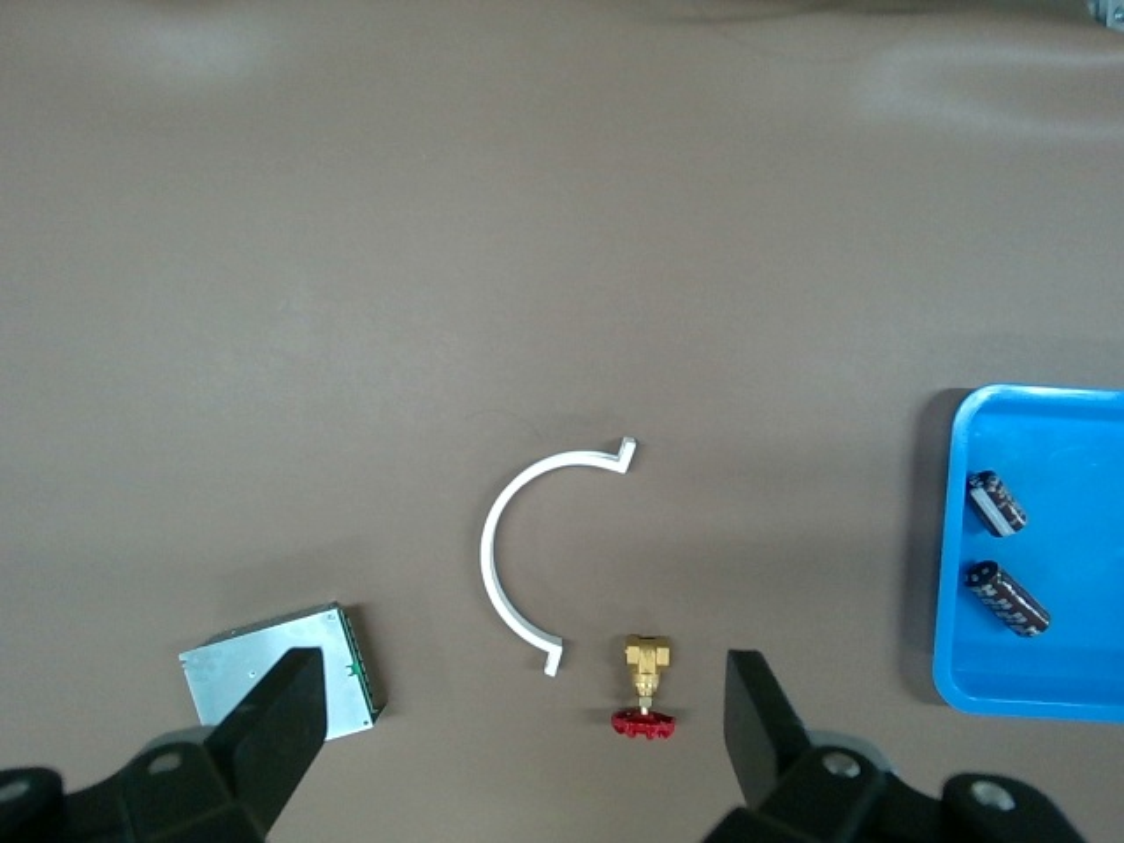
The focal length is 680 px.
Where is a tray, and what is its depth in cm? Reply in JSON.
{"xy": [1054, 525], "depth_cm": 56.1}
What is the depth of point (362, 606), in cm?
56.2
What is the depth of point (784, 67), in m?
0.550
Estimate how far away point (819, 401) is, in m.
0.558
